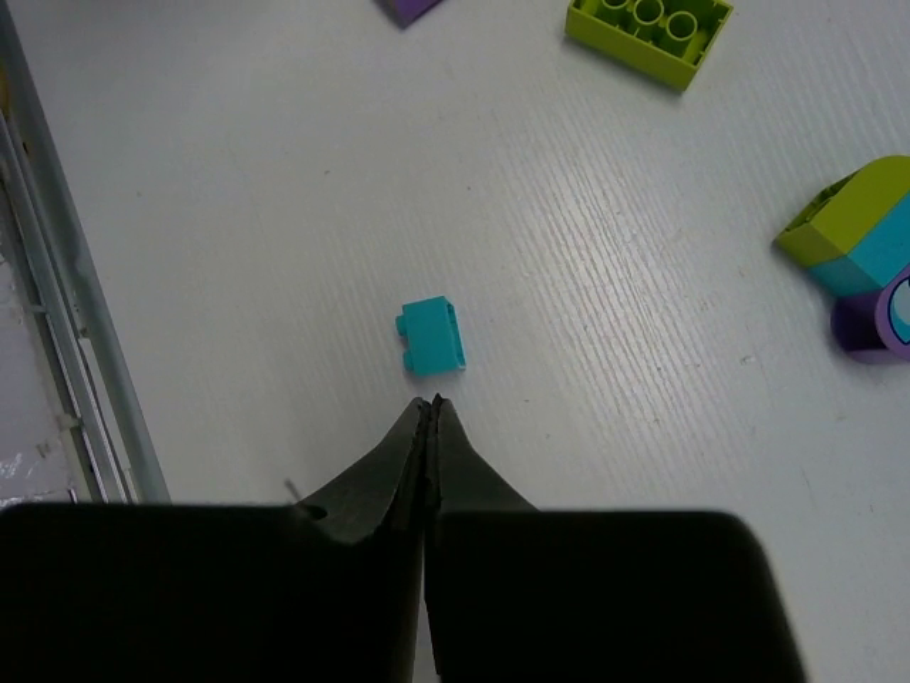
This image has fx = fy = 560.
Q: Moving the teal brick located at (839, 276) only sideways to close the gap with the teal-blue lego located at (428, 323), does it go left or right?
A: Left.
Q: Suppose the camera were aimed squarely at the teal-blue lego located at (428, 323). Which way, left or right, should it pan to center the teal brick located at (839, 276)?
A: Right.
